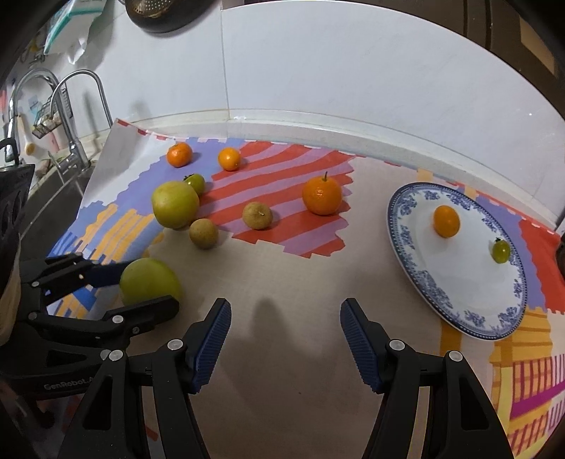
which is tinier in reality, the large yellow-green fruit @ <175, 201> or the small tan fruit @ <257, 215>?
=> the small tan fruit
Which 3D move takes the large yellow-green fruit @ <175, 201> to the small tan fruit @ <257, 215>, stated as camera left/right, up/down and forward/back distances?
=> right: 7.7cm, then down: 1.4cm, then forward: 1.0cm
